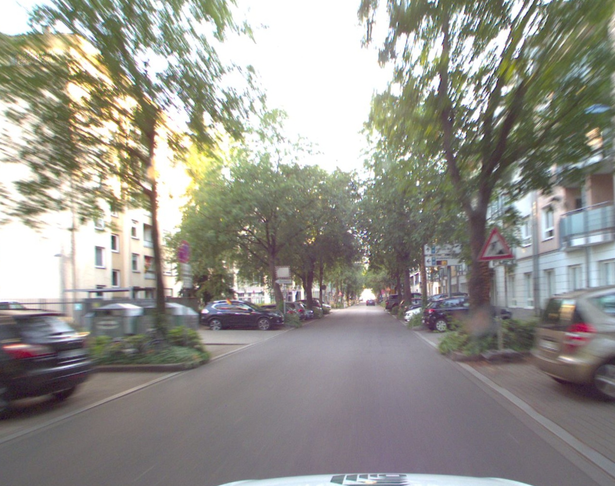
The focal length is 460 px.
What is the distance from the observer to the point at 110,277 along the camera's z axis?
37128 millimetres

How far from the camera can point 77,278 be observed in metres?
33.3

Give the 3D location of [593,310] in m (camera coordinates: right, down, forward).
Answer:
(4.02, 0.92, 6.00)

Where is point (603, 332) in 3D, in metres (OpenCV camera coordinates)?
(4.06, 1.20, 5.82)

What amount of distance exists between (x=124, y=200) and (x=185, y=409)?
29.0 feet

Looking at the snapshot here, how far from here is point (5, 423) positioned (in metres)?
6.87

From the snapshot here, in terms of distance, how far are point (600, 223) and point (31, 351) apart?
17.0 meters

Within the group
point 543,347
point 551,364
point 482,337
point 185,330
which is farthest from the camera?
point 185,330

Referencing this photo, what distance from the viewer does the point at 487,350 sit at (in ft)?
33.2

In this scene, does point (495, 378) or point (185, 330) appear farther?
point (185, 330)

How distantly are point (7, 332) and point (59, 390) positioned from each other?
1.53 meters

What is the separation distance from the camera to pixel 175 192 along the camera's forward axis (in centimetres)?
1424

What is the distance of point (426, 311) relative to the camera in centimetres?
2000

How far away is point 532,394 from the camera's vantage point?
6.45m

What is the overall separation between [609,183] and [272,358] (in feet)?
47.8

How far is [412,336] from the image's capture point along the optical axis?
18116 millimetres

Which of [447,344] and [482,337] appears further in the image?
[447,344]

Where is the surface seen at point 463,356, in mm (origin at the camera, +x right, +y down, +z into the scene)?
(3748, 2672, 10441)

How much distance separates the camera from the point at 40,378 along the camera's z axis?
7239mm

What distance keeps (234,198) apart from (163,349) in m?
13.0

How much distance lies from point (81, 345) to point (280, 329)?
18.7 metres

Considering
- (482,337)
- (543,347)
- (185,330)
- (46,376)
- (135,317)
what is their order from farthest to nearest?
(135,317) → (185,330) → (482,337) → (46,376) → (543,347)

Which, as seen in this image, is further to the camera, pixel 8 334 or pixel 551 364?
pixel 8 334
